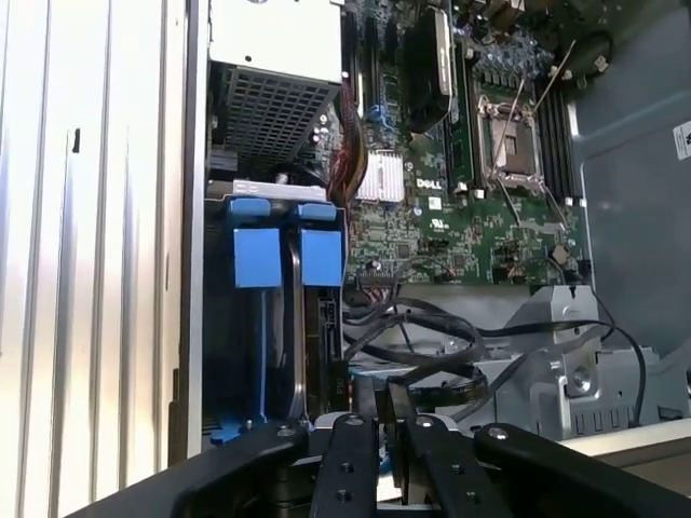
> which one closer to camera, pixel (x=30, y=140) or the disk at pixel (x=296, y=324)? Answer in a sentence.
The nearer to the camera, of pixel (x=30, y=140) and the disk at pixel (x=296, y=324), is the disk at pixel (x=296, y=324).
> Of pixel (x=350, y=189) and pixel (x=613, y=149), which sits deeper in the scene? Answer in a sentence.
In terms of distance to the camera, between pixel (x=350, y=189) and pixel (x=613, y=149) the larger belongs to pixel (x=613, y=149).
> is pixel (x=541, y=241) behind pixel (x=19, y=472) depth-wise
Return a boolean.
true
